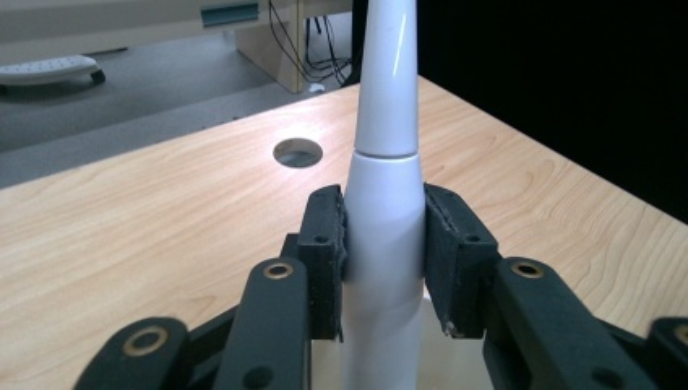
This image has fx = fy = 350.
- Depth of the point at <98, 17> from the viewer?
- 103.0 centimetres from the camera.
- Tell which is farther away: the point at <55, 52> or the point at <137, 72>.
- I'd go with the point at <137, 72>.
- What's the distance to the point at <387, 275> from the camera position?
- Close to 9.3 centimetres.
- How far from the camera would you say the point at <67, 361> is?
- Approximately 19.8 centimetres.
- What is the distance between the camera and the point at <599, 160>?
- It's 63.5 centimetres away.
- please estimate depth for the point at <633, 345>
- Its depth is about 6.2 centimetres.
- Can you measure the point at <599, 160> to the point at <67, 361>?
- Straight line: 77.9 centimetres.
